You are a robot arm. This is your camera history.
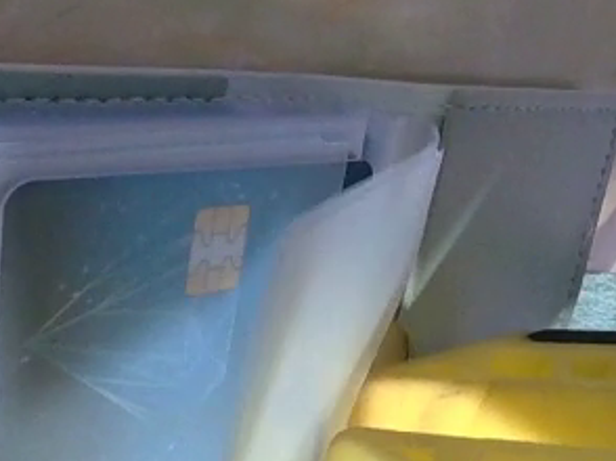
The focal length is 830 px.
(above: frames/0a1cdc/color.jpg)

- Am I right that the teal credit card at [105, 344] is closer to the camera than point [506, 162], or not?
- yes
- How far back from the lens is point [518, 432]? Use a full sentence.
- From the viewpoint of this photo, point [518, 432] is 13.7 cm away.
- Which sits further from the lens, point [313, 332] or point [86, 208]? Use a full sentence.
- Of point [86, 208] and point [313, 332], the one farther from the camera is point [313, 332].
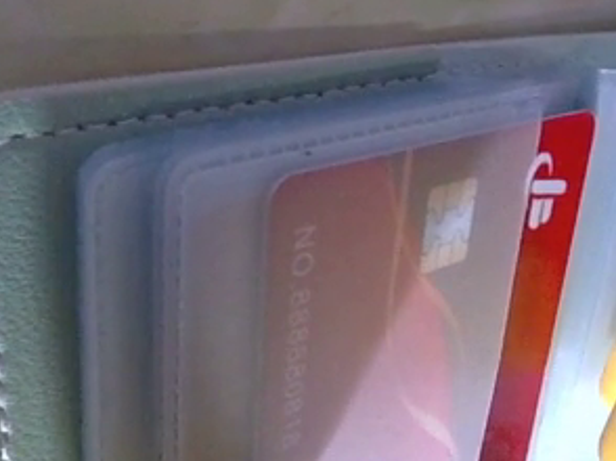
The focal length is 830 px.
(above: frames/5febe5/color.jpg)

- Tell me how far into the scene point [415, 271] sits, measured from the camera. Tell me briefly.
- The range from the camera to point [415, 271] is 9.8 cm.
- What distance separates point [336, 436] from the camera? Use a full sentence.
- As far as I can tell, point [336, 436] is 9.9 cm from the camera.
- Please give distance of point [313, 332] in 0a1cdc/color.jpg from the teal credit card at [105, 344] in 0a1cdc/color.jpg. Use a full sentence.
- Going straight from point [313, 332] in 0a1cdc/color.jpg to the teal credit card at [105, 344] in 0a1cdc/color.jpg covers 3.5 cm.
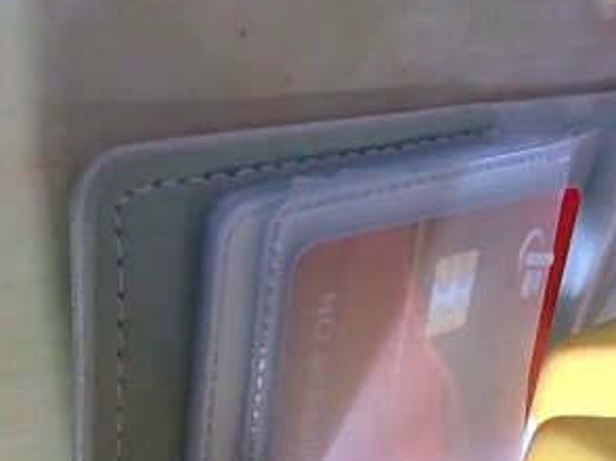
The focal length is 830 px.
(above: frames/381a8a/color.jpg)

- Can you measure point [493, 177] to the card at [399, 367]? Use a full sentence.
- As the crow flies, point [493, 177] to the card at [399, 367] is 2.6 cm.
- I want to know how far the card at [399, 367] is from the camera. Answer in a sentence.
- The camera's distance to the card at [399, 367] comes out to 10.3 cm.
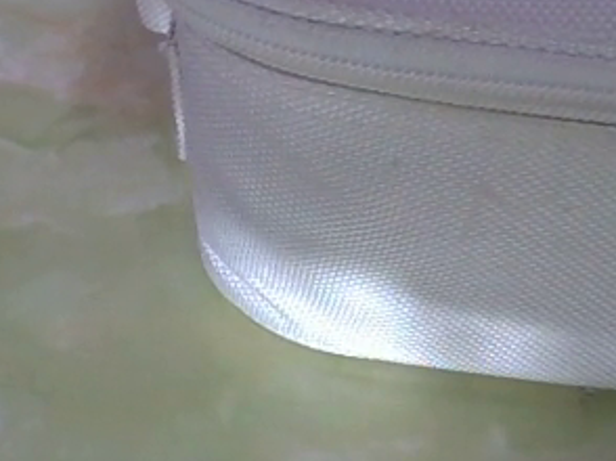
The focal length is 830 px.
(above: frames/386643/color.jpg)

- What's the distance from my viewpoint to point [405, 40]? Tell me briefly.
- Measured from the camera, point [405, 40] is 12.7 cm away.
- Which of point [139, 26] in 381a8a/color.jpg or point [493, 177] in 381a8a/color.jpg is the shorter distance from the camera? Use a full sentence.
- The nearer to the camera, of point [139, 26] in 381a8a/color.jpg and point [493, 177] in 381a8a/color.jpg, is point [139, 26] in 381a8a/color.jpg.
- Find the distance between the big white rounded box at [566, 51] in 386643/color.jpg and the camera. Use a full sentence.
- In camera coordinates, the big white rounded box at [566, 51] in 386643/color.jpg has a depth of 12.7 cm.
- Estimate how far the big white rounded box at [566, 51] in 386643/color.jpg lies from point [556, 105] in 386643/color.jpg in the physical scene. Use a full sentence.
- Between point [556, 105] in 386643/color.jpg and the big white rounded box at [566, 51] in 386643/color.jpg, the distance is 0.8 cm.
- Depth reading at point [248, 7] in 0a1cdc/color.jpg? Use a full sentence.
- Point [248, 7] in 0a1cdc/color.jpg has a depth from the camera of 10.5 cm.
